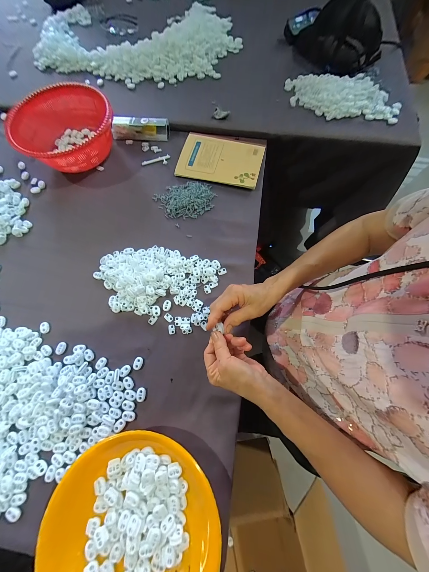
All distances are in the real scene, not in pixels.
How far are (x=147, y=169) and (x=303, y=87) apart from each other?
1.665 ft

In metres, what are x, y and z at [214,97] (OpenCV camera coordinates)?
(-0.001, -0.618, 0.628)

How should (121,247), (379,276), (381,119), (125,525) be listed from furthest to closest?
(381,119)
(121,247)
(125,525)
(379,276)

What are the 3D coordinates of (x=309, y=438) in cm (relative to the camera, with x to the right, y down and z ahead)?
(12.0, 19.2, 24.1)

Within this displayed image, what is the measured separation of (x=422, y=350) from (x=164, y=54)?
952 millimetres

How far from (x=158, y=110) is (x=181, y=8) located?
1.539ft

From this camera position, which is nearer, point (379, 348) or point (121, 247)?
point (379, 348)

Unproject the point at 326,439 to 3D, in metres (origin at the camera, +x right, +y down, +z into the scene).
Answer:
(0.143, 0.196, 0.244)

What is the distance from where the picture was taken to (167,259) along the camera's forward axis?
16.27 inches

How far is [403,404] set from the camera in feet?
0.544

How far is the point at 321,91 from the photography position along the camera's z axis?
21.06 inches

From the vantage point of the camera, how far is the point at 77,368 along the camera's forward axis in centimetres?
35.6

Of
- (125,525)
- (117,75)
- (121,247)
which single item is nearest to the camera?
(125,525)

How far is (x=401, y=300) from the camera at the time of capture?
19.6 centimetres

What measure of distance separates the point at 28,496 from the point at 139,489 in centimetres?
19.3

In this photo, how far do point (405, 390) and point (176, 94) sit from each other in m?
0.868

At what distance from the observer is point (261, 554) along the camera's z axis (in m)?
0.673

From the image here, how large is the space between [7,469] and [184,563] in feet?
1.024

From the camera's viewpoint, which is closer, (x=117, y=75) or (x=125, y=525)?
(x=125, y=525)

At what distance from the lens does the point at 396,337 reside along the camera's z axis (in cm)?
19.0

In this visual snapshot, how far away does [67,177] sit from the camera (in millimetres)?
507

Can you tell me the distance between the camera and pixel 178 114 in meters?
0.666

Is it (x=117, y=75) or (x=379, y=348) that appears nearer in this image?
(x=379, y=348)
